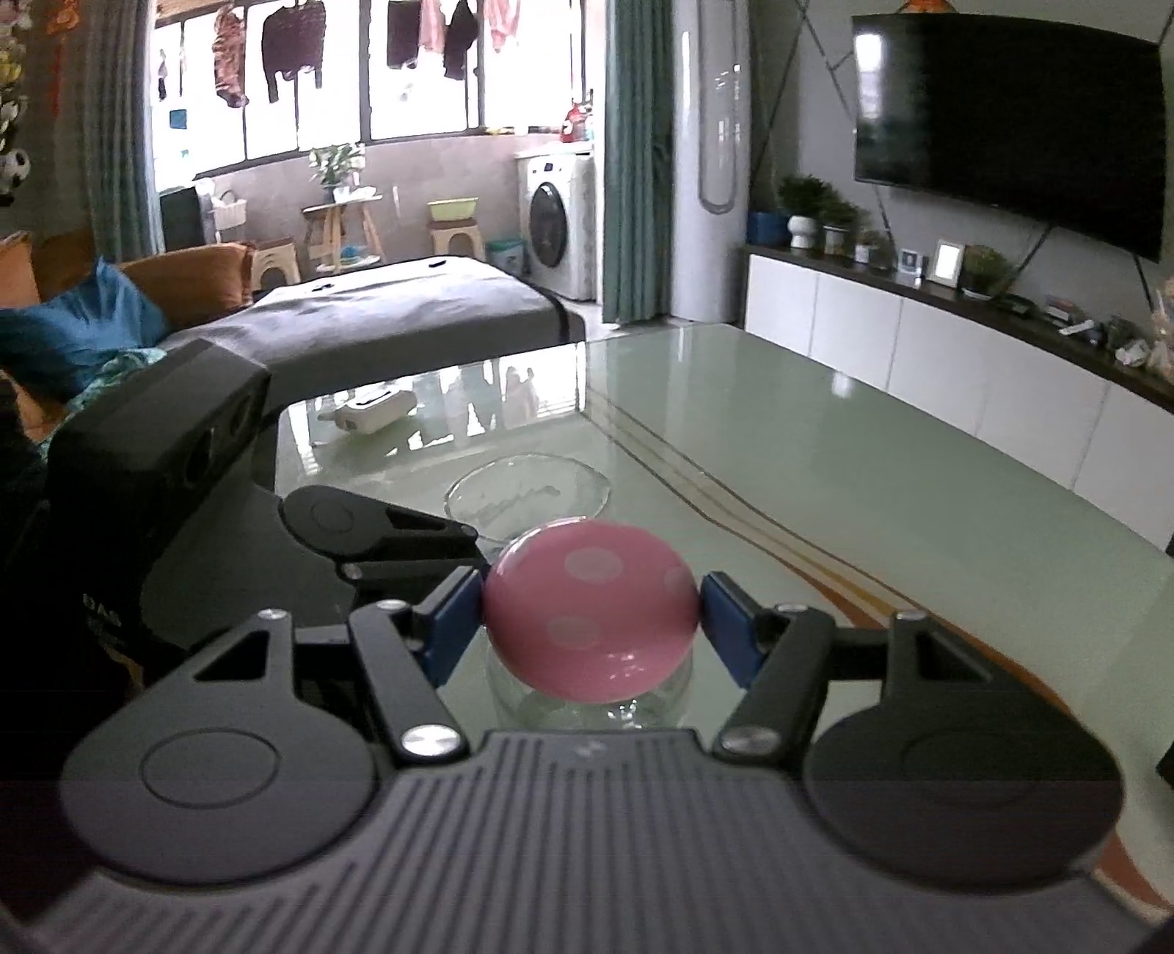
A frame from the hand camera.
the depth move for the washing machine seen at x=560, y=183 to reach the pink cap seen at x=593, y=607, relative to the camera, is closer
Vertical direction in the photo, the pink cap seen at x=593, y=607 to the washing machine seen at x=560, y=183: up.
